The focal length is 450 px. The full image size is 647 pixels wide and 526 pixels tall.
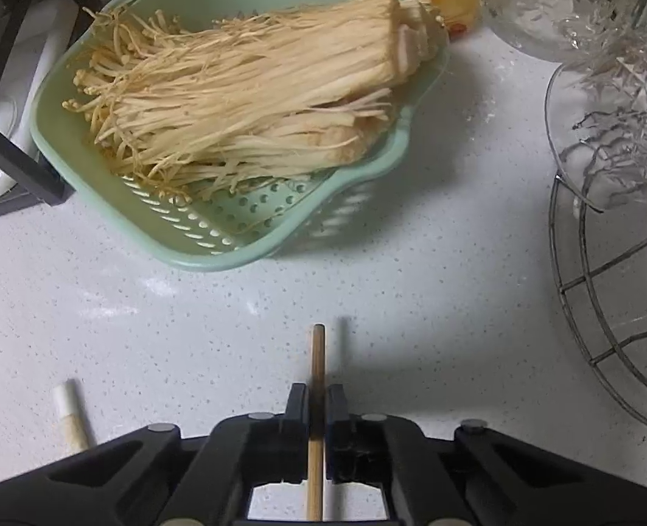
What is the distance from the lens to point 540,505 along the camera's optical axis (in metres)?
0.061

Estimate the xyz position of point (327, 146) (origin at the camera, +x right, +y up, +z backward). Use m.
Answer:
(0.001, 0.032, -0.124)

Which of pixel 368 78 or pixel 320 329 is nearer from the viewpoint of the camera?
pixel 368 78

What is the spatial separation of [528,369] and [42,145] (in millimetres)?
215

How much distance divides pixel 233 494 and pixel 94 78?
0.172 m

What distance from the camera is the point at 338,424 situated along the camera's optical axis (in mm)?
110

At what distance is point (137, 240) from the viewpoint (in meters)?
0.131

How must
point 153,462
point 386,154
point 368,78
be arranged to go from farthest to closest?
1. point 386,154
2. point 368,78
3. point 153,462

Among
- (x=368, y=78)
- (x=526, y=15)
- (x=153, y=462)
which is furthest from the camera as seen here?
(x=526, y=15)

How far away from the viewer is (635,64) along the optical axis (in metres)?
0.117

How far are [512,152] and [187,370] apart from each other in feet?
0.590

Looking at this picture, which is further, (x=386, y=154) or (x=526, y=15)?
(x=526, y=15)

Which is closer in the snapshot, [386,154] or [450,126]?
[386,154]

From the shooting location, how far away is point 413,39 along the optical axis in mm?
118

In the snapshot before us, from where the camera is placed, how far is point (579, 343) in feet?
0.570

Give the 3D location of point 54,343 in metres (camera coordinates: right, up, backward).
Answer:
(-0.130, -0.037, -0.192)

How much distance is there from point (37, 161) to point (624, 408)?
0.306 meters

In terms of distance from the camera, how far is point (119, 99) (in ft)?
0.529

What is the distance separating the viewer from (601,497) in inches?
2.37

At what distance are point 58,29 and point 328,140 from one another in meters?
0.226

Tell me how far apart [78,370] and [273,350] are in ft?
0.310

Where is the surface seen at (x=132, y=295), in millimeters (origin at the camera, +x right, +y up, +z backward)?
(-87, -14, -196)

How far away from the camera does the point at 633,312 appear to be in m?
0.175
